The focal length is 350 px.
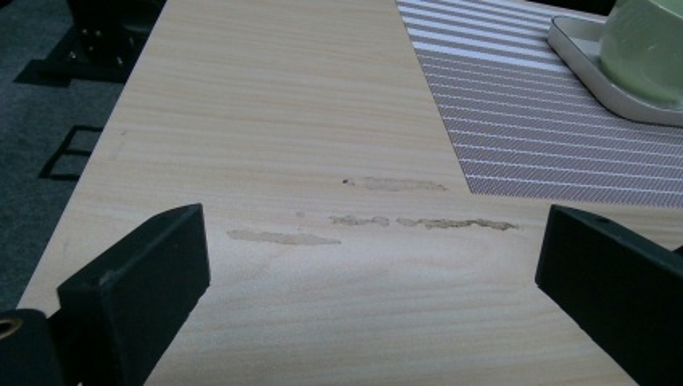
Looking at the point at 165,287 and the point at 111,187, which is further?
the point at 111,187

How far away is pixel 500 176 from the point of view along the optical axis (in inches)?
8.23

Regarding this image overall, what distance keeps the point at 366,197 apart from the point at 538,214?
99 mm

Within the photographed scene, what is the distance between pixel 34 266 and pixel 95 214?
2.931 ft

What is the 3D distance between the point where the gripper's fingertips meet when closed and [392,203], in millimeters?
68

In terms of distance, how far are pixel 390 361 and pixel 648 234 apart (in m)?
0.179

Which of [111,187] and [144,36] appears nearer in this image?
[111,187]

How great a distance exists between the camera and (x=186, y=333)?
12.4 centimetres

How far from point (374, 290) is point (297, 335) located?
0.122ft

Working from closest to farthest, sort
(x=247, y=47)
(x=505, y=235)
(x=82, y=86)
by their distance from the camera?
(x=505, y=235) → (x=247, y=47) → (x=82, y=86)

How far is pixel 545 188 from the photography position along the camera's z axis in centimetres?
20.9

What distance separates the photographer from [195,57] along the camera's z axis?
0.227m

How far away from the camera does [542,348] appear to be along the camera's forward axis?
14.5 cm

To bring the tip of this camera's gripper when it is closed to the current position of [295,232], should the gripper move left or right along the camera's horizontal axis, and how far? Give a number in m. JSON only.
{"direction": "left", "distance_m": 0.030}

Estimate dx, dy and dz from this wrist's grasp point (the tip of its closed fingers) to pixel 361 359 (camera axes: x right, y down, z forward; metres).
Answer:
(-0.002, 0.054, 0.016)

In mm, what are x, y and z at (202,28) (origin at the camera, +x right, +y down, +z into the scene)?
(-100, -119, 250)

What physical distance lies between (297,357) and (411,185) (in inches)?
4.15

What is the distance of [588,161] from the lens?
0.236 m

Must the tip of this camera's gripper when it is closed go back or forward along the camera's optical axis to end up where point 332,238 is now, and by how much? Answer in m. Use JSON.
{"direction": "forward", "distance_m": 0.047}

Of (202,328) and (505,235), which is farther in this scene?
(505,235)

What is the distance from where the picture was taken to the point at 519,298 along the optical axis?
15.8cm

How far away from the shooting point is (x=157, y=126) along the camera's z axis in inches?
7.25

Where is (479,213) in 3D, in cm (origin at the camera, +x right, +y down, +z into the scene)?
(7.3, 1.1, 18.7)

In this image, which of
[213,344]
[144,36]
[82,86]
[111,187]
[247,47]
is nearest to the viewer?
[213,344]

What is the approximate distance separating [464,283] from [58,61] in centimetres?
156.4

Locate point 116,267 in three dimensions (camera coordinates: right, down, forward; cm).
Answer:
(-3.9, 1.3, 6.1)

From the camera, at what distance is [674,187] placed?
9.22 inches
